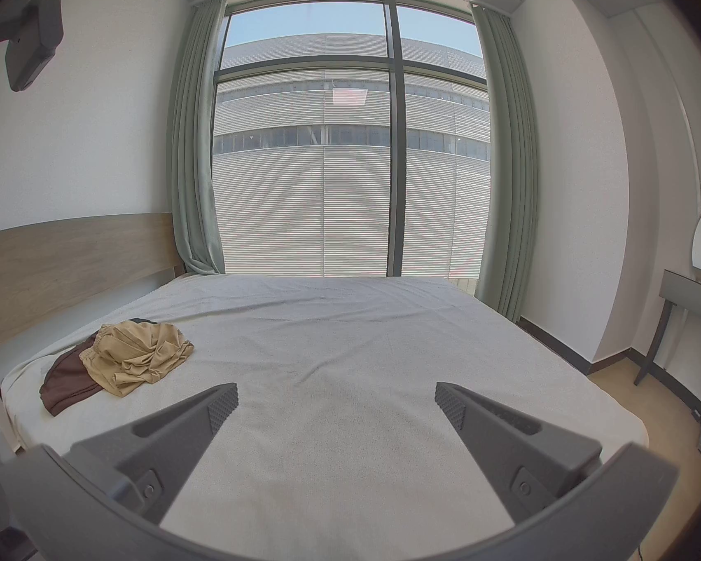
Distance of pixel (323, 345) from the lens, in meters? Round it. 0.65 meters or so.
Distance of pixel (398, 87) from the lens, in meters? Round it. 1.18 meters or so.
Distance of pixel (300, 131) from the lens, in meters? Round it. 1.33 meters or so.
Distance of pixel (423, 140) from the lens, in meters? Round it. 1.34 meters or so.
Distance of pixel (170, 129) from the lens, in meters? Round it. 1.02 meters or so.
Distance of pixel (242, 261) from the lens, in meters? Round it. 1.52 meters or so.
